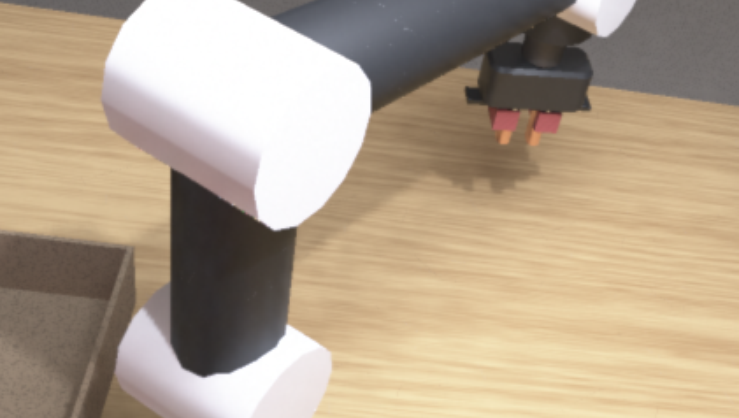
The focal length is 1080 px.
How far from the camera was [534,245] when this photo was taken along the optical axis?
122.4cm

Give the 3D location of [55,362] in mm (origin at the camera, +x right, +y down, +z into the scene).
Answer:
(-288, 142, 1013)

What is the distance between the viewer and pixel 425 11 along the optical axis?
0.741 m

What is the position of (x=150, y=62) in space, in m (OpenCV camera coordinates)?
(-0.123, -0.083, 0.629)

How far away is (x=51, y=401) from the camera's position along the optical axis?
0.979 meters

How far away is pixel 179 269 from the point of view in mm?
715

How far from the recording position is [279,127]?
596 millimetres

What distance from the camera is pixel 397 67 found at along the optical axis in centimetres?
71.8

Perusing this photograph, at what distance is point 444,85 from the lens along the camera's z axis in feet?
4.763

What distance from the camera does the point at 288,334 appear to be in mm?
790

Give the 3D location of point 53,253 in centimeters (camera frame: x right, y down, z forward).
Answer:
(-29.6, 4.3, 104.3)

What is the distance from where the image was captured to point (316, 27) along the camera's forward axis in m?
0.675
